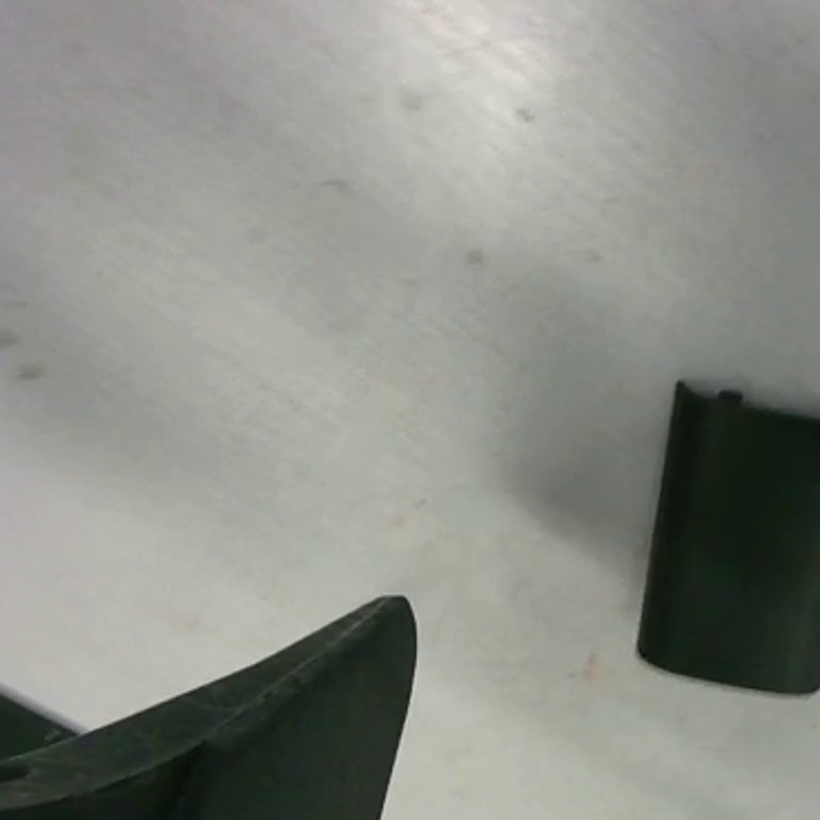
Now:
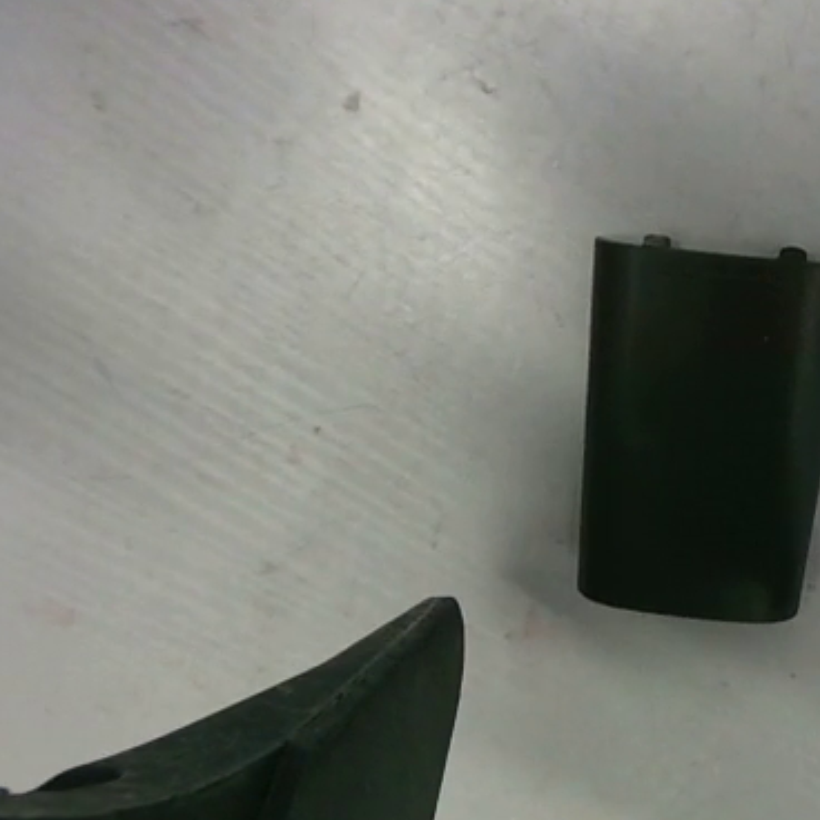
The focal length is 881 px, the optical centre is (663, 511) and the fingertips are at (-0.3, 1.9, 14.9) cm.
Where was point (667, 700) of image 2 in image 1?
[703, 737]
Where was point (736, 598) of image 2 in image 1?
[771, 678]
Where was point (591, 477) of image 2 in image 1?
[656, 573]
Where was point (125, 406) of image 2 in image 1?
[257, 470]
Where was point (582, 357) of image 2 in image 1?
[655, 472]
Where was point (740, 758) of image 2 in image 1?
[762, 784]
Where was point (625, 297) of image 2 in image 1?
[699, 442]
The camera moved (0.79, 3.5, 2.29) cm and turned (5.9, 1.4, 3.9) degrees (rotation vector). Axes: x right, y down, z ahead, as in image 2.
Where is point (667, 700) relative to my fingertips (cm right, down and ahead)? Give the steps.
Same point in image 1: (703, 737)
Lens distortion: small
Corrected for the turn = (703, 737) rotated by (-5.9, -1.4, -3.9) degrees = (701, 834)
Disparity in y = 834 − 700 = 134 px
Pixels from centre = 834 − 511 = 323 px
Depth = (focal length × move down − pixels from centre × move ahead) / disparity = (881 × 3.5 − 323 × 2.29) / 134 = (3083.5 − 739.67) / 134 = 2343.83 / 134 = 17.5 cm
Right of the camera = (x − centre x) × depth / focal length = (667 − 663) × 17.5 / 881 = 0.1 cm
Down from the camera = (y − centre y) × depth / focal length = (700 − 511) × 17.5 / 881 = 3.8 cm
From the fingertips = (right, down, depth) − fingertips = (0.1, 3.8, 17.5) − (-0.3, 1.9, 14.9) = (0.4, 1.9, 2.6) cm
Between the fingers? no
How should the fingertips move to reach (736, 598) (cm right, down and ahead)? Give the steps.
Same point in image 1: (771, 678)
Lens distortion: small
Corrected for the turn = (771, 678) rotated by (-5.9, -1.4, -3.9) degrees = (766, 766)
Disparity in y = 766 − 598 = 168 px
Pixels from centre = 766 − 511 = 255 px
Depth = (focal length × move down − pixels from centre × move ahead) / disparity = (881 × 3.5 − 255 × 2.29) / 168 = (3083.5 − 583.95) / 168 = 2499.55 / 168 = 14.9 cm
Right of the camera = (x − centre x) × depth / focal length = (736 − 663) × 14.9 / 881 = 1.2 cm
Down from the camera = (y − centre y) × depth / focal length = (598 − 511) × 14.9 / 881 = 1.5 cm
From the fingertips = (right, down, depth) − fingertips = (1.2, 1.5, 14.9) − (-0.3, 1.9, 14.9) = (1.5, -0.4, 0.0) cm
Between the fingers? yes
